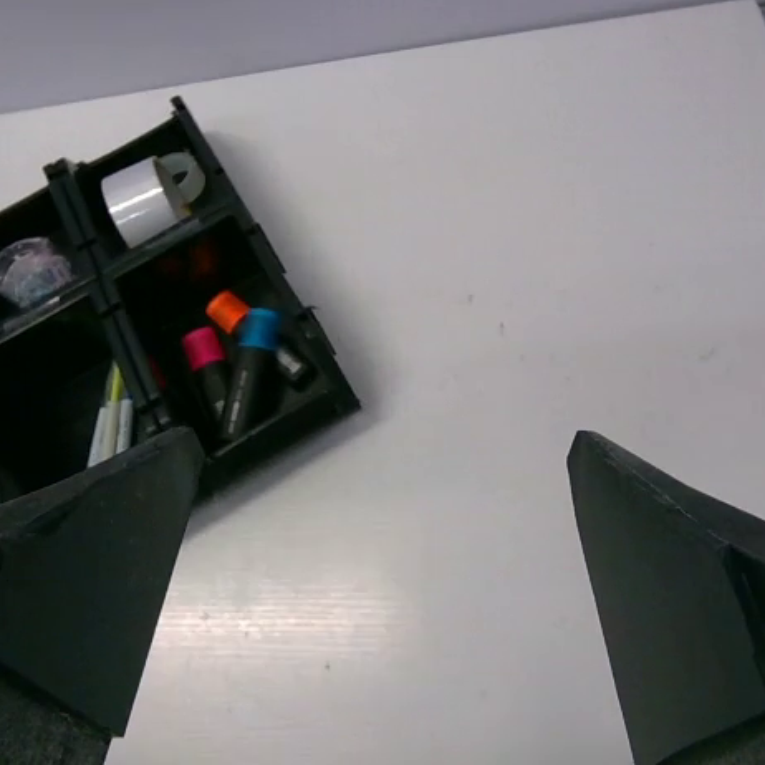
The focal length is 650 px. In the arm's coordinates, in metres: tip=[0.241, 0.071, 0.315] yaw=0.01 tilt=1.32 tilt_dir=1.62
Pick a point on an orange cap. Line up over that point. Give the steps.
Orange cap: at (227, 312)
Where the gripper would land: (483, 594)
Error right in the image: about -0.190 m
Error up in the image: about 0.214 m
Image right, in the arm's axes = (cos(yaw), sin(yaw)) = (cos(0.01), sin(0.01)) = (1.000, 0.010)
Image up, in the arm's axes = (-sin(yaw), cos(yaw)) = (-0.010, 1.000)
Move = error right * image right + error up * image up = -0.190 * (1.000, 0.010) + 0.214 * (-0.010, 1.000) = (-0.192, 0.212) m
Goal = tip + move = (0.241, 0.071) + (-0.192, 0.212) = (0.049, 0.283) m
Distance to move = sqrt((-0.192)^2 + 0.212^2) = 0.286 m
Lined up already (within 0.02 m)? 0.286 >= 0.02, so no
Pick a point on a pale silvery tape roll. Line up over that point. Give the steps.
Pale silvery tape roll: at (148, 197)
Where the gripper would land: (483, 594)
Error right in the image: about -0.236 m
Error up in the image: about 0.283 m
Image right, in the arm's axes = (cos(yaw), sin(yaw)) = (cos(0.01), sin(0.01)) = (1.000, 0.010)
Image up, in the arm's axes = (-sin(yaw), cos(yaw)) = (-0.010, 1.000)
Move = error right * image right + error up * image up = -0.236 * (1.000, 0.010) + 0.283 * (-0.010, 1.000) = (-0.239, 0.281) m
Goal = tip + move = (0.241, 0.071) + (-0.239, 0.281) = (0.002, 0.352) m
Distance to move = sqrt((-0.239)^2 + 0.281^2) = 0.369 m
Lined up already (within 0.02 m)? 0.369 >= 0.02, so no
